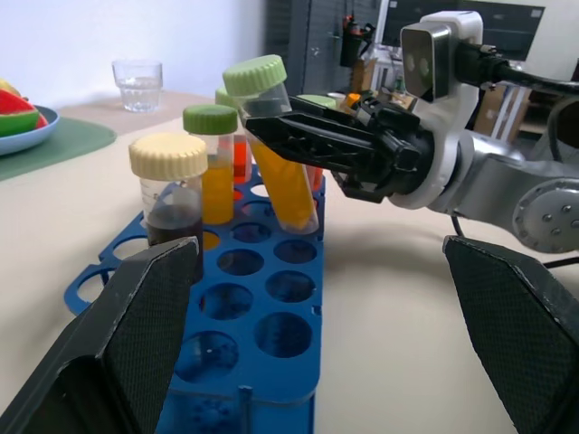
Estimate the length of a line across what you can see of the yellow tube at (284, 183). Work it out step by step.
Physical size ≈ 2.9 cm
Edges: (267, 190), (307, 174)
Size in pixels = sqrt((307 - 267)^2 + (190 - 174)^2) = 43 px
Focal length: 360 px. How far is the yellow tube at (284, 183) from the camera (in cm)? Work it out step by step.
Depth = focal length * physical size / size in pixels = 360 * 2.9 / 43 = 24.3 cm
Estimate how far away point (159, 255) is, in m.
0.081
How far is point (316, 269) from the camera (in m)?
0.213
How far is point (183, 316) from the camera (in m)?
0.089
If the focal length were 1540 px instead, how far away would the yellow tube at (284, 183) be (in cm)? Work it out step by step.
Depth = focal length * physical size / size in pixels = 1540 * 2.9 / 43 = 103.9 cm
